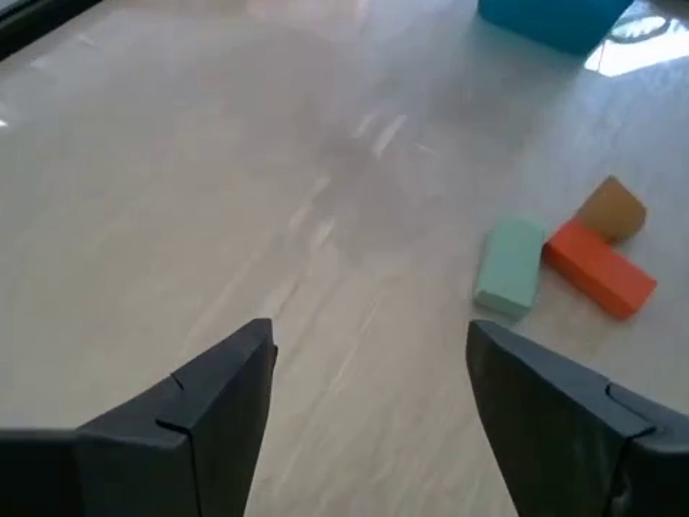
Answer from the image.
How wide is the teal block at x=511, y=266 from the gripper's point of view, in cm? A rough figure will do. The width of the teal block at x=511, y=266 is 3 centimeters.
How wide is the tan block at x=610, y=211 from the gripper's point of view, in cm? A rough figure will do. The width of the tan block at x=610, y=211 is 3 centimeters.
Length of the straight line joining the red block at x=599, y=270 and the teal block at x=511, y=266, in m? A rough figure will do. Taking depth into account, the red block at x=599, y=270 and the teal block at x=511, y=266 are 0.05 meters apart.
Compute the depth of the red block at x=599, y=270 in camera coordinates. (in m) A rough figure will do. The distance between the lens and the red block at x=599, y=270 is 0.27 meters.
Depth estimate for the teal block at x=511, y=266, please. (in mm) The z-distance from the camera to the teal block at x=511, y=266 is 261 millimeters.
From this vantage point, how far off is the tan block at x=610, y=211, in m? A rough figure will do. The tan block at x=610, y=211 sits 0.28 meters from the camera.
